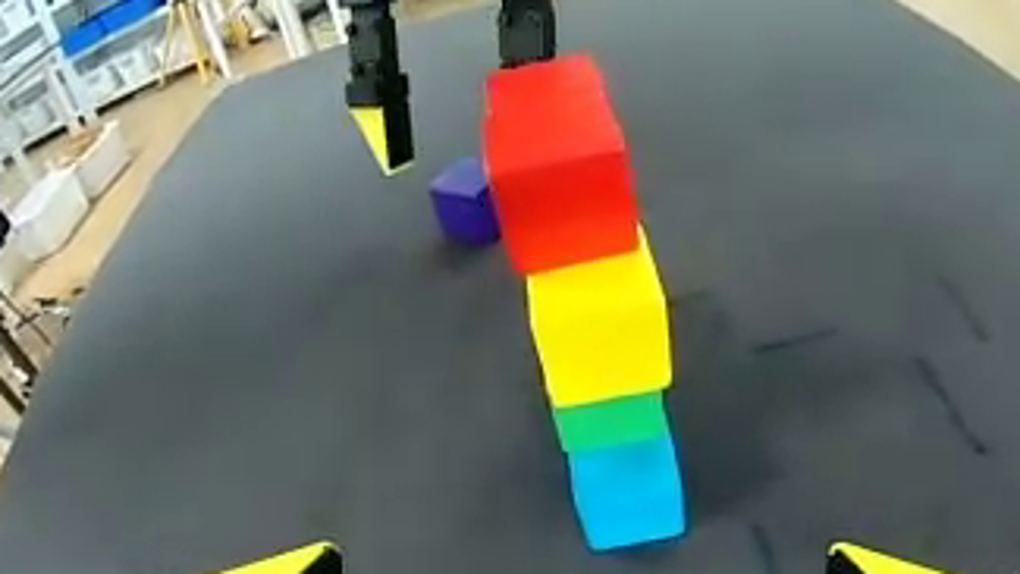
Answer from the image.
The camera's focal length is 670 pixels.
Suppose the image is a map with north at the top. Is the small purple cube located at (466, 205) north of the yellow cube located at (597, 312)? -> yes
If detections are sorted by top-left-origin y in descending order, which comes first, the small purple cube located at (466, 205) or the yellow cube located at (597, 312)? -> the yellow cube
